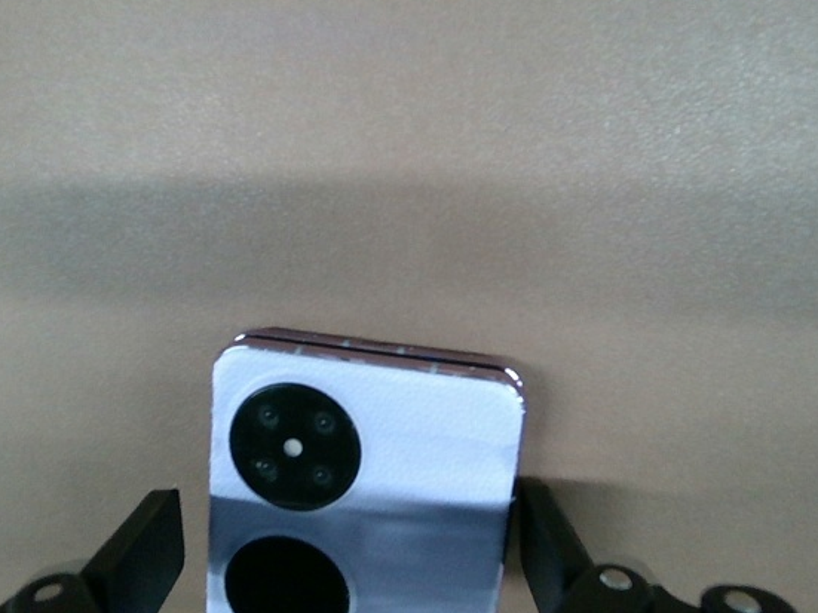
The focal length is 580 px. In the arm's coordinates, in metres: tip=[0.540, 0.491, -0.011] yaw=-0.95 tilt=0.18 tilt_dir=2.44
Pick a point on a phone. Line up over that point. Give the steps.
Phone: pixel (364, 456)
Spot straight below the gripper: (351, 497)
Gap right in the picture ≈ 0.011 m
Gap up in the picture ≈ 0.027 m
Picture right, in the arm's axes = (cos(yaw), sin(yaw)) = (cos(-0.95), sin(-0.95)) = (0.582, -0.813)
Picture up, in the arm's axes = (-sin(yaw), cos(yaw)) = (0.813, 0.582)
Move = gap right * picture right + gap up * picture up = 0.011 * (0.582, -0.813) + 0.027 * (0.813, 0.582) = (0.028, 0.007) m
Target = tip + move = (0.540, 0.491) + (0.028, 0.007) = (0.568, 0.498) m
Length of the move = sqrt(0.028^2 + 0.007^2) = 0.029 m
Lined up already (within 0.02 m)? 0.029 >= 0.02, so no
